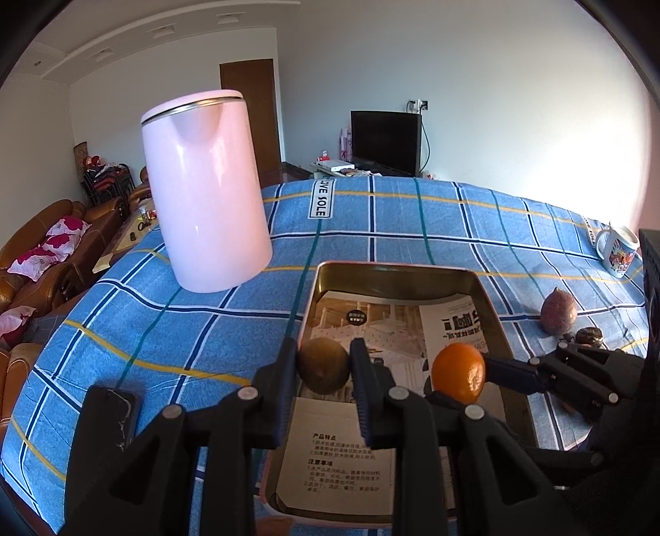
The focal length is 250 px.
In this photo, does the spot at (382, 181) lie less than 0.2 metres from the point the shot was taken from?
No
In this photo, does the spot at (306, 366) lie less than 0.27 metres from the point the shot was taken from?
Yes
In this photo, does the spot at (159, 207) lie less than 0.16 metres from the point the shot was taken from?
No
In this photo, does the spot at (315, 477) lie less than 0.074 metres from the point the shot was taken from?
No
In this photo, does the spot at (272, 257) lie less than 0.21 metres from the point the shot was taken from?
No
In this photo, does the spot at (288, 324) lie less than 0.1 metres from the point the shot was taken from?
No
